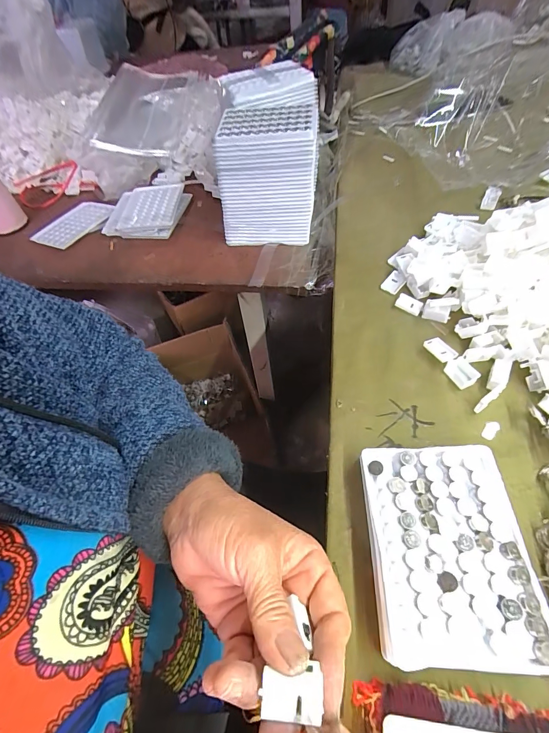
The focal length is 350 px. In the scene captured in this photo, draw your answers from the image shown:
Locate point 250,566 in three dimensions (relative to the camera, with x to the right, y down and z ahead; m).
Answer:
(-0.013, 0.106, 0.187)

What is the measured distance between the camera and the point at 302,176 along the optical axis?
46.3 cm

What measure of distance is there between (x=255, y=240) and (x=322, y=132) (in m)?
0.313

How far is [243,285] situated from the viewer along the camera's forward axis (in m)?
0.488

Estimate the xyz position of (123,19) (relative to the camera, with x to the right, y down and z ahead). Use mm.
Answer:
(-603, -1383, 1411)

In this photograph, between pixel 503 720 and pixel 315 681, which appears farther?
pixel 503 720

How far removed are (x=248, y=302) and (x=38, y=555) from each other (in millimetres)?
467

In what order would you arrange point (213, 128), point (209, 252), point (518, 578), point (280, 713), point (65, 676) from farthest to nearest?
point (213, 128), point (209, 252), point (518, 578), point (65, 676), point (280, 713)

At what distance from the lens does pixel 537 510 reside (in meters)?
0.257

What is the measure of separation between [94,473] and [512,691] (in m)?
0.280

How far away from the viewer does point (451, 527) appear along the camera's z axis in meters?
0.234

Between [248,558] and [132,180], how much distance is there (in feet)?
2.253

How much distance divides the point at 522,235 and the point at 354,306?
16.9 centimetres

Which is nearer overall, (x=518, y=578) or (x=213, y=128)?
(x=518, y=578)

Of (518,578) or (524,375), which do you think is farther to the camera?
(524,375)

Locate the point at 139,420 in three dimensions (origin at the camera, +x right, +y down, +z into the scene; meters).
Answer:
(-0.106, 0.042, 0.278)

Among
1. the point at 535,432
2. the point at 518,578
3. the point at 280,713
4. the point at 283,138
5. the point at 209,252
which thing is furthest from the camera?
the point at 209,252

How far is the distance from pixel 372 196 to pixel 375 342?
10.50 inches

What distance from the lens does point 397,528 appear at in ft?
0.777

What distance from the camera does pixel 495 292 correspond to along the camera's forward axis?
0.325 m

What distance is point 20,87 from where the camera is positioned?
0.813m

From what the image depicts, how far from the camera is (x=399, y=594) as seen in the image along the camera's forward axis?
216 mm

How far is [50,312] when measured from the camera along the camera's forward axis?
27.6 cm
